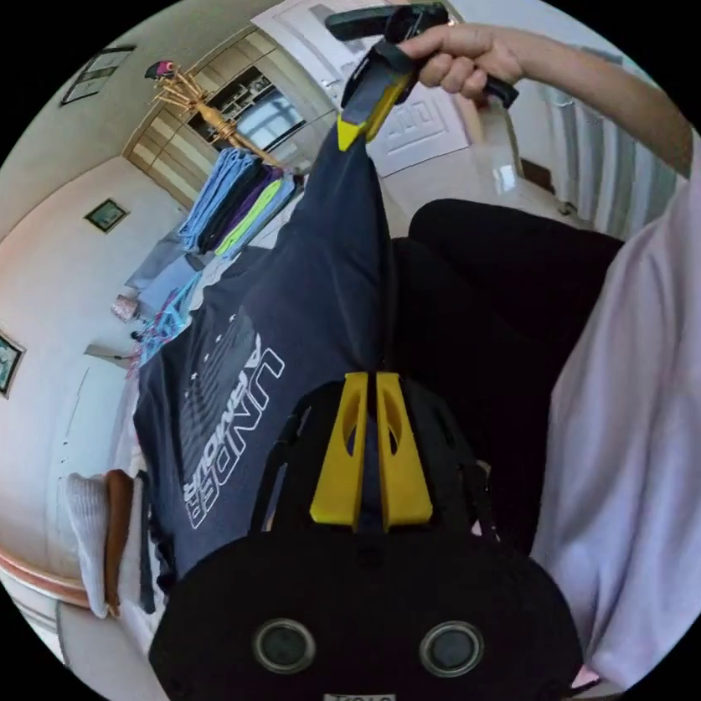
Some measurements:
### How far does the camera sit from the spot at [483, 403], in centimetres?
About 21.5 centimetres

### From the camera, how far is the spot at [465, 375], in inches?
About 9.4 inches

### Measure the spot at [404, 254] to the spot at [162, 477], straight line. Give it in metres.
About 0.680 metres

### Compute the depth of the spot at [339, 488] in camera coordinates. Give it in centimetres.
About 6.4 centimetres

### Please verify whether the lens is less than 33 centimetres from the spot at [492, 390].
Yes

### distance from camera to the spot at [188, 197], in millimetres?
About 3050 millimetres

